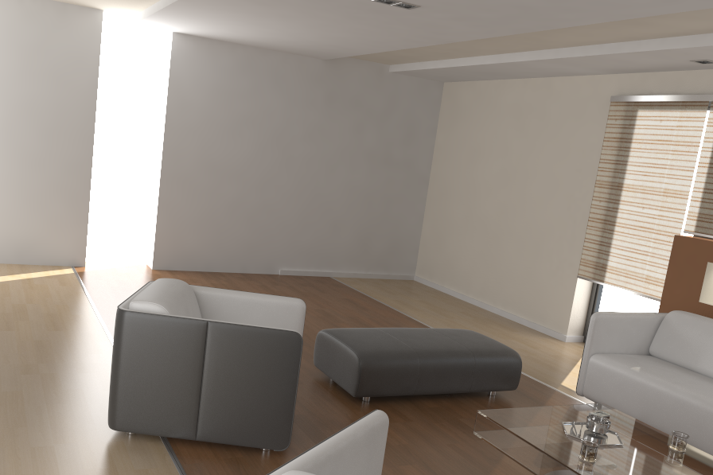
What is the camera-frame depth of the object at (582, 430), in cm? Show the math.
Opposite edges: (562, 427), (622, 443)
True span across the view ≈ 31.0 cm
Apparent span = √((622 − 562)² + (443 − 427)²) = 62 px
Focal length ≈ 710 px
Depth = focal length × true span ÷ apparent span = 710 × 31.0 ÷ 62 = 355.0 cm
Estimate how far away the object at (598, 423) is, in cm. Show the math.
Opposite edges: (585, 423), (610, 423)
True span across the view ≈ 12.6 cm
Apparent span = 610 − 585 = 25 px
Depth = focal length × true span ÷ apparent span = 710 × 12.6 ÷ 25 = 357.8 cm
